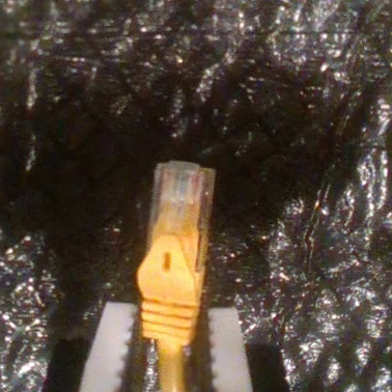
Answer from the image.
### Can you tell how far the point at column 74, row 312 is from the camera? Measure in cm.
14

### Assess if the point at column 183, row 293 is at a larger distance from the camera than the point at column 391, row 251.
no

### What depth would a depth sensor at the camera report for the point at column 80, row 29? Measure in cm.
12

